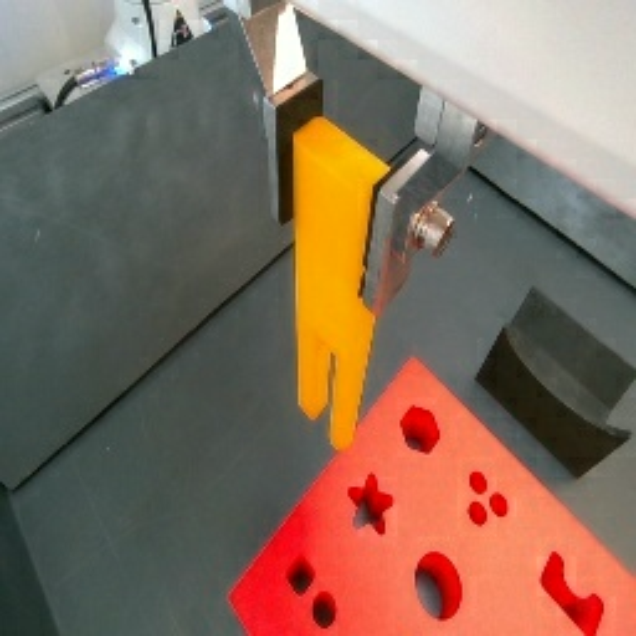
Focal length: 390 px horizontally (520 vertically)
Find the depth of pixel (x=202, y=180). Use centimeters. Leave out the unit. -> 43.5
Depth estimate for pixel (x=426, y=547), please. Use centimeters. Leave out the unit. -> 30.4
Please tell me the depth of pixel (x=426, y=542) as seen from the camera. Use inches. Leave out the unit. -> 12.0
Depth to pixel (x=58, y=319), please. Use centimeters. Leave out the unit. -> 37.0
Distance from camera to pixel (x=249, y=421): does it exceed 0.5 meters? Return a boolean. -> False
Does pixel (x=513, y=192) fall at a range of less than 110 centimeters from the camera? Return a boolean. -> True
